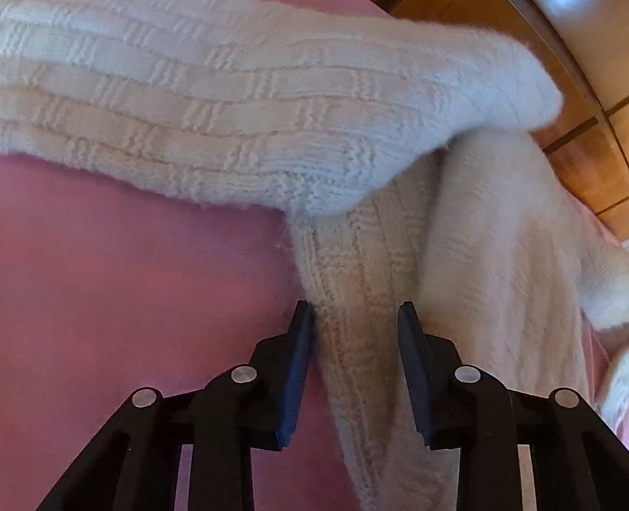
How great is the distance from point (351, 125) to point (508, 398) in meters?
0.100

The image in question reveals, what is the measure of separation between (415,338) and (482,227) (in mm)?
70

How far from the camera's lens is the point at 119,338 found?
0.294ft

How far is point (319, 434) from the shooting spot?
0.109 metres

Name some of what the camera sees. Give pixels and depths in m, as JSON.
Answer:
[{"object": "pink sheet", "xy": [83, 291], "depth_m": 0.088}, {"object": "cream knitted garment", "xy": [226, 96], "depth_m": 0.114}]

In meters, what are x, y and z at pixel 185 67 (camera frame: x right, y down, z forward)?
(-0.055, -0.074, 0.112)

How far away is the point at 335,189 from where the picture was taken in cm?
11.9

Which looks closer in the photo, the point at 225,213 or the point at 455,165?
the point at 225,213

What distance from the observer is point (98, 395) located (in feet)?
0.260

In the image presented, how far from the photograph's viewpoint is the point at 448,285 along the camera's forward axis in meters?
0.124

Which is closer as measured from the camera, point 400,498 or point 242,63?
point 400,498

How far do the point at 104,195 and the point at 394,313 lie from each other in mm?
116

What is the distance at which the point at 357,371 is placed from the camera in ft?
0.377

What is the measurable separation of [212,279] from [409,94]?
0.103m

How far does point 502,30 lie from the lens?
0.272m

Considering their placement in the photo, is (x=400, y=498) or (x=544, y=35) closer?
(x=400, y=498)

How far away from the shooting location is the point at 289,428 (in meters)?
0.071

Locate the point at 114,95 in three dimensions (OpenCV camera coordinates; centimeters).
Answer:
(-7.9, -5.8, 10.0)
